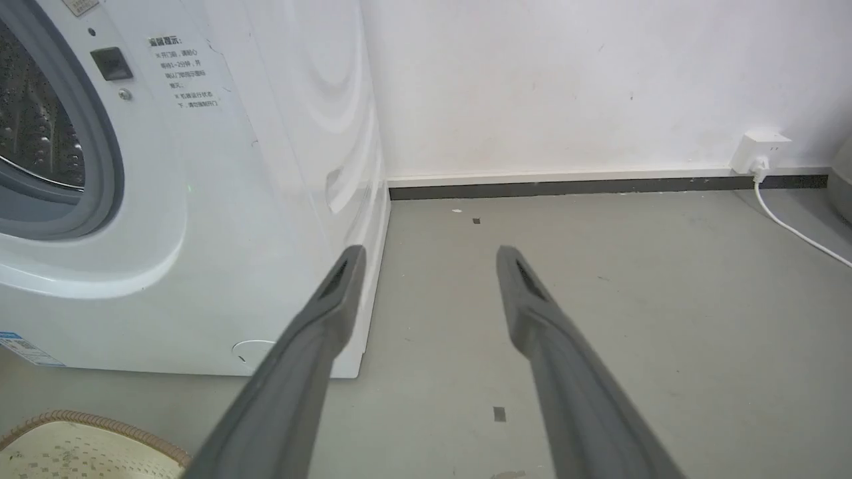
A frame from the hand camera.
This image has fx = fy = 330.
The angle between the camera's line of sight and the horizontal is 43 deg.
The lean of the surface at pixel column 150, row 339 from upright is 1 deg.
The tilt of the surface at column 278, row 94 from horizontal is 90 deg.
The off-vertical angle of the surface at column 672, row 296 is 90 deg.
